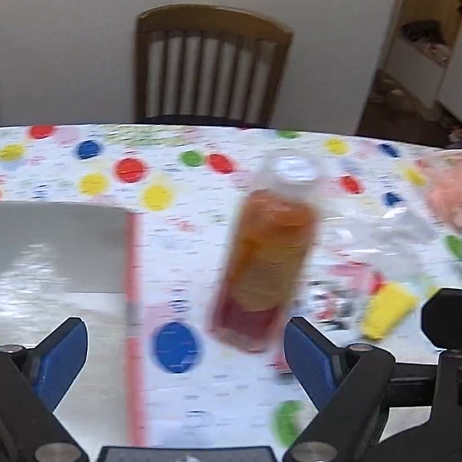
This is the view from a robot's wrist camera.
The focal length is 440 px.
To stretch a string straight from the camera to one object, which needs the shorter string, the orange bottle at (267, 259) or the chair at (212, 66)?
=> the orange bottle
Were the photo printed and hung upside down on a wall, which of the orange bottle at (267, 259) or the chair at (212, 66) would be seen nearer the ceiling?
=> the orange bottle
